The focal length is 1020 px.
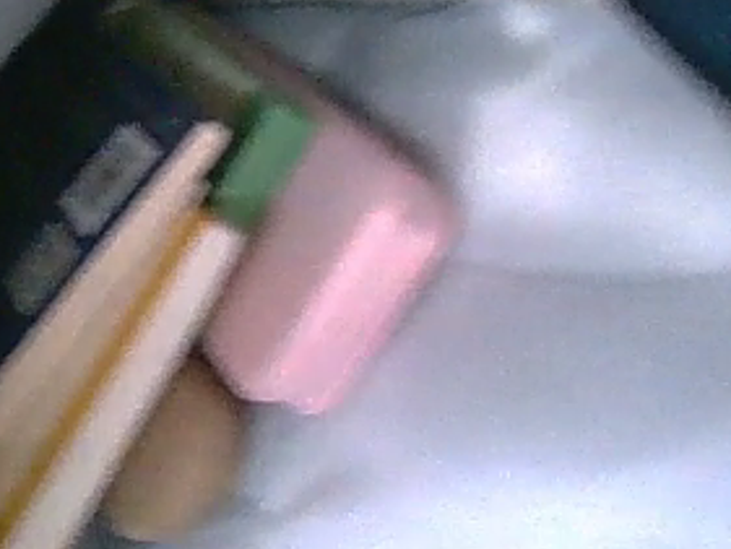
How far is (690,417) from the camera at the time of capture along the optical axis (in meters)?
0.256

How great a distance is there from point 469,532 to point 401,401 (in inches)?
1.82

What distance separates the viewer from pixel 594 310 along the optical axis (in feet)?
0.924

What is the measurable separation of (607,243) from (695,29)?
0.064 meters

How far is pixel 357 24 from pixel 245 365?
0.398ft

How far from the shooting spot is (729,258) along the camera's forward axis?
10.23 inches

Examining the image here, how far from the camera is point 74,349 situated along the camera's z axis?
0.944 feet

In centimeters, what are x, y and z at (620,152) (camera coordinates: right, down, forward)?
(6.8, -3.3, 28.2)

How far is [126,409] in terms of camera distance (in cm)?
28.5

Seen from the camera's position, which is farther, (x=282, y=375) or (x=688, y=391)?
(x=282, y=375)

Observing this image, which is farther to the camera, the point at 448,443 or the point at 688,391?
the point at 448,443

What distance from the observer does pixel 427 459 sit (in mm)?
298

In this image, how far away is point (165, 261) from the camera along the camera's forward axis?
0.948 ft

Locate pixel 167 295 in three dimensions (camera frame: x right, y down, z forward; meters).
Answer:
(-0.056, 0.006, 0.285)

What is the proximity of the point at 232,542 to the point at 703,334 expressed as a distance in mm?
158

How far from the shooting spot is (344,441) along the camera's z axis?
0.316m

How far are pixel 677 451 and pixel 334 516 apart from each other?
10.5 centimetres

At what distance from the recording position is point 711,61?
24.0 cm

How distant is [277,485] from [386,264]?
0.262 feet

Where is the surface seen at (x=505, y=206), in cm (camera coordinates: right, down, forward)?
(4.1, -2.0, 30.5)
